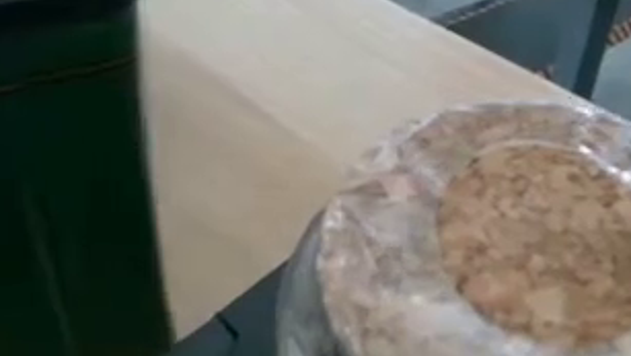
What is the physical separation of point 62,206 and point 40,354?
25 millimetres

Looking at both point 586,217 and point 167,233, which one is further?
point 167,233

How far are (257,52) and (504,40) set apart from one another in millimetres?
2488

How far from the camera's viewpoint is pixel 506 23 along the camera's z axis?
8.741 ft

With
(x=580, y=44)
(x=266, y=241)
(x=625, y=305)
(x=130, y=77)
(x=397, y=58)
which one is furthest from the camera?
(x=580, y=44)

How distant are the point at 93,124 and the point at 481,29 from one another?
8.846ft

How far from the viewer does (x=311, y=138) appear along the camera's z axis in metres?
0.188

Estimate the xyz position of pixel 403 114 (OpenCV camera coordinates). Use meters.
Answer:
(0.027, -0.019, 0.198)

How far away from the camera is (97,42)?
74 mm

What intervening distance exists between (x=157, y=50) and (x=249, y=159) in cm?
6.9

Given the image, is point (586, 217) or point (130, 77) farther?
point (130, 77)

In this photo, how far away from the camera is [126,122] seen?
81 mm

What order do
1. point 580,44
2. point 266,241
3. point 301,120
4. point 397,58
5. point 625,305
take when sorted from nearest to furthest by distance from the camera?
point 625,305 → point 266,241 → point 301,120 → point 397,58 → point 580,44

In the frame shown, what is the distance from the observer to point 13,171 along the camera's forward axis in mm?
78

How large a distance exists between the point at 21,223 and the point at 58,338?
0.85 inches

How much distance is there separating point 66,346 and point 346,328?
56 millimetres

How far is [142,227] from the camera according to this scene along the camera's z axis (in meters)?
0.092

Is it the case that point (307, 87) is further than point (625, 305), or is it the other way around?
point (307, 87)

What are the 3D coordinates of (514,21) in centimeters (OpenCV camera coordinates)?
(83.4, -65.4, 268.6)

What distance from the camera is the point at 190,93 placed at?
0.205 metres

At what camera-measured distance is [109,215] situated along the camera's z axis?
8.8cm

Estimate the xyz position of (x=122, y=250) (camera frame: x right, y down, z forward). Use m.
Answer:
(-0.025, 0.009, 0.093)

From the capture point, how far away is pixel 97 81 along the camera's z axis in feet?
0.251
